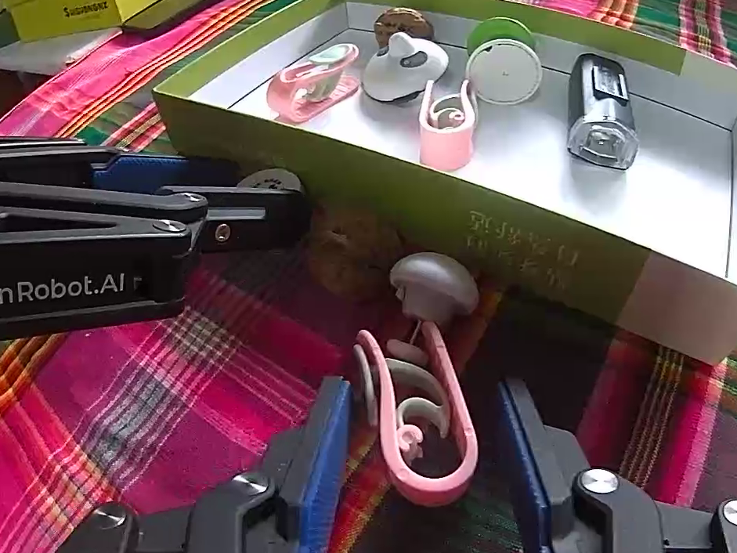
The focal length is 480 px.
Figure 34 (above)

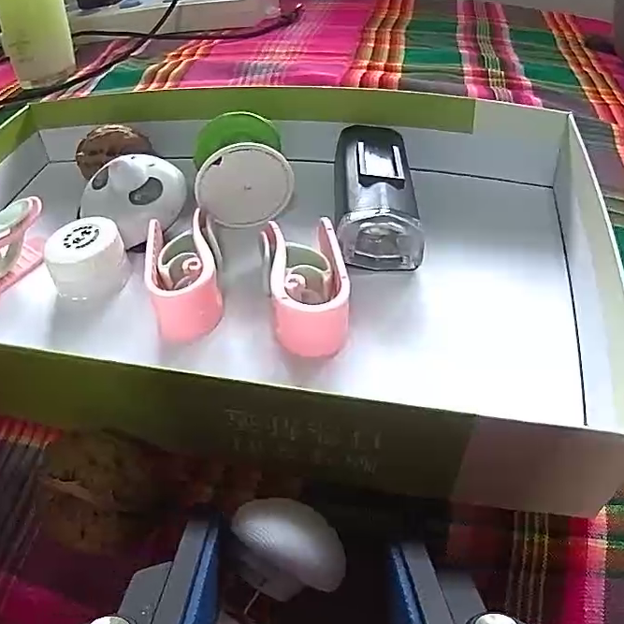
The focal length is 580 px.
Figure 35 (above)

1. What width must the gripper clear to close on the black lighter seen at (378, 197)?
~2.6 cm
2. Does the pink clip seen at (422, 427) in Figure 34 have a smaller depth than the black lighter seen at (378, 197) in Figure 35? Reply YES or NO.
YES
